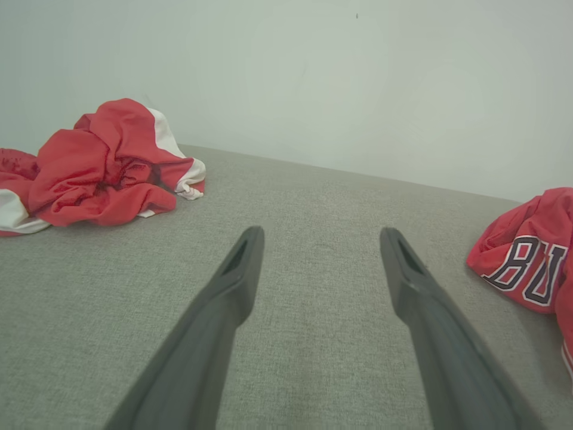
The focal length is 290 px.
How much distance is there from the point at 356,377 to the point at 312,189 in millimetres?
250

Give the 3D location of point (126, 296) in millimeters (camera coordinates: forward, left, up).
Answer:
(219, 120, -61)

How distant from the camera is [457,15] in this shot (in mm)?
514

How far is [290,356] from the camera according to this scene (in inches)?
7.58

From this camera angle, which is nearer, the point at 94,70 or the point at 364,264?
the point at 364,264

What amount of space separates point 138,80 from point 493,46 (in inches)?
28.75

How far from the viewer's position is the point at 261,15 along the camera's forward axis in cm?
55.3

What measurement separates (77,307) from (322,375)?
0.591 feet

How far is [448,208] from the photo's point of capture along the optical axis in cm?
39.9

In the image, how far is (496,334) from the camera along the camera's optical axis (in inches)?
8.60

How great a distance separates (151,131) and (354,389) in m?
0.344

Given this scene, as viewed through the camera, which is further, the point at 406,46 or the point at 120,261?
the point at 406,46

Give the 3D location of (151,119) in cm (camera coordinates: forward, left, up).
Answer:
(35.5, 16.0, 11.4)

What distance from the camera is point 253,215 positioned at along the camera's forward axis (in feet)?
1.035

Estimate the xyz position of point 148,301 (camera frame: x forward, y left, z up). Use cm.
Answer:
(21.7, 10.3, -6.5)

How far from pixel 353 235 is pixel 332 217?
0.036 meters

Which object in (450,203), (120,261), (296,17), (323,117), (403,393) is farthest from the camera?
(323,117)

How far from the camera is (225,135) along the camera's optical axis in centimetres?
66.9

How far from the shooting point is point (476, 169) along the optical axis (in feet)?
2.119

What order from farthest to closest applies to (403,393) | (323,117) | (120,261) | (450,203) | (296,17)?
(323,117) → (296,17) → (450,203) → (120,261) → (403,393)

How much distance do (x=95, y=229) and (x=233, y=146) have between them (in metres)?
0.440

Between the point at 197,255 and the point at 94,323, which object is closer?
the point at 94,323

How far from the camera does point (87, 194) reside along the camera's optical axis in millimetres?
277
